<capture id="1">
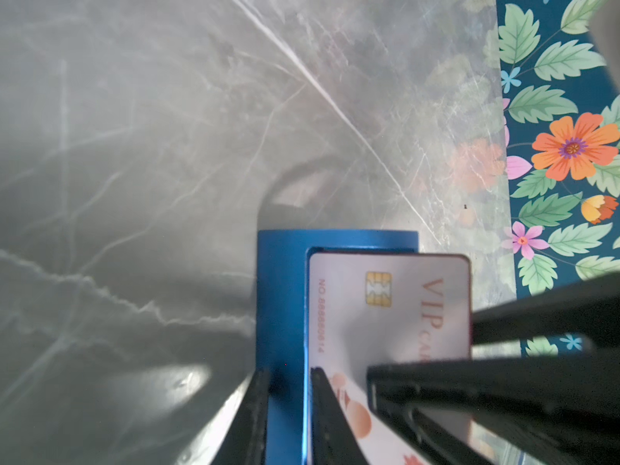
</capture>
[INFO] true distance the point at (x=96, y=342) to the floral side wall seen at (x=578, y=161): 58.1 cm.
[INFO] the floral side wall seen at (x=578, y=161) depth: 41.1 cm.
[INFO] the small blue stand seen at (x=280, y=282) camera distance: 9.4 cm.
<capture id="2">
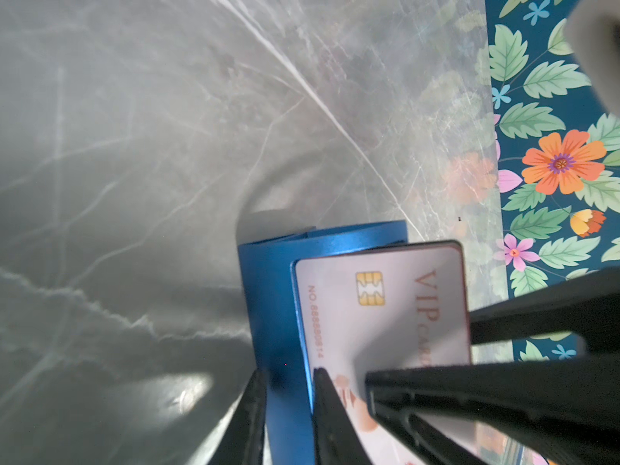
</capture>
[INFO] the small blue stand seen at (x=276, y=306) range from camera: 8.9 cm.
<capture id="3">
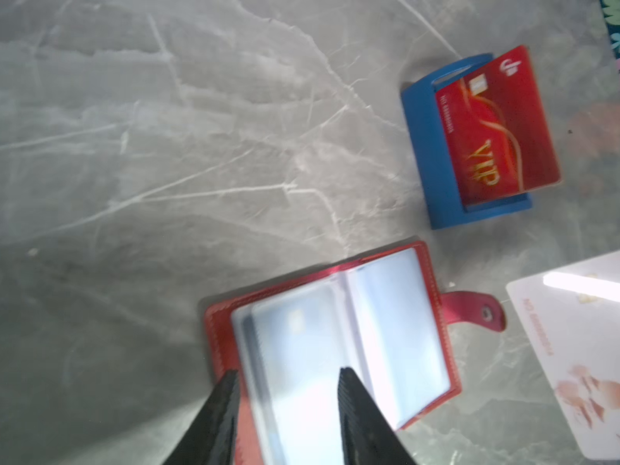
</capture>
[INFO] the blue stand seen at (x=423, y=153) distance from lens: 20.6 cm.
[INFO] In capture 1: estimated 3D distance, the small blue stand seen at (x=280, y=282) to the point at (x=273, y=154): 5.2 cm.
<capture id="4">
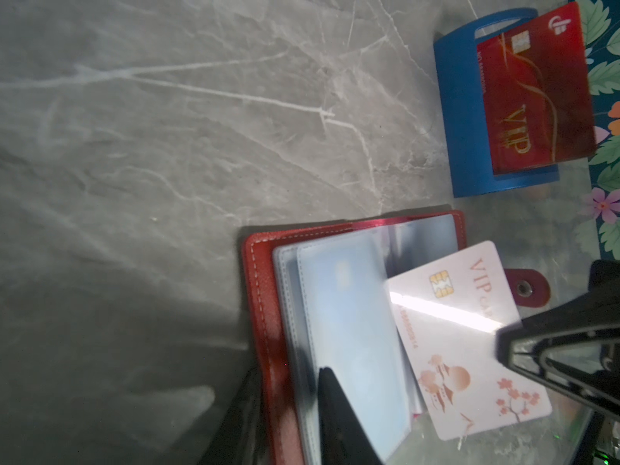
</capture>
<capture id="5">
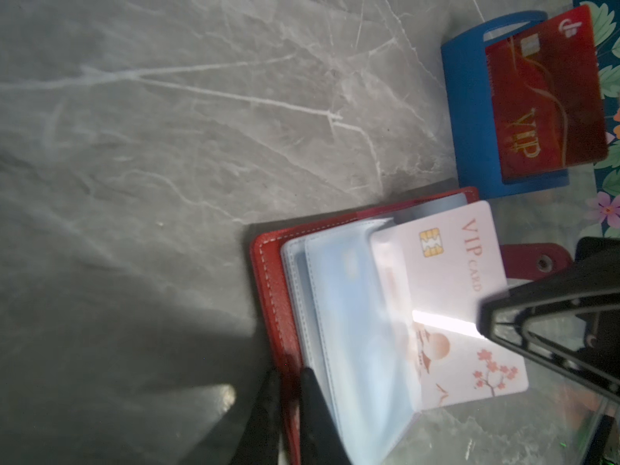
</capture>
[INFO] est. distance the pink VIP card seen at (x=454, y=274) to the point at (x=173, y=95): 13.0 cm.
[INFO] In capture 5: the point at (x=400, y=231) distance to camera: 12.0 cm.
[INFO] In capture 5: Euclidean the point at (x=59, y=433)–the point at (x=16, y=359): 2.1 cm.
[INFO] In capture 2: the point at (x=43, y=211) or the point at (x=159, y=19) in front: The point at (x=43, y=211).
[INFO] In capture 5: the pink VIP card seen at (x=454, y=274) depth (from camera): 12.0 cm.
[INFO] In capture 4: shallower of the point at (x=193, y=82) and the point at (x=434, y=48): The point at (x=193, y=82).
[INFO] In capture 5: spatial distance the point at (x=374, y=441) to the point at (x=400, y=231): 8.2 cm.
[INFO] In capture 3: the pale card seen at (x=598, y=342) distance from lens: 11.8 cm.
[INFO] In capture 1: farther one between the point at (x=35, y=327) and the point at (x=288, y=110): The point at (x=288, y=110).
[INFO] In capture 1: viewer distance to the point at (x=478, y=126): 31.5 cm.
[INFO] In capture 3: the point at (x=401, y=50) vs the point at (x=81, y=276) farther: The point at (x=401, y=50).
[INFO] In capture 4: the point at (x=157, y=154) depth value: 8.2 cm.
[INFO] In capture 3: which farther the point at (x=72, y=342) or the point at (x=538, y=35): The point at (x=538, y=35).
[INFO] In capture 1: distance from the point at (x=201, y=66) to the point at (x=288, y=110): 3.9 cm.
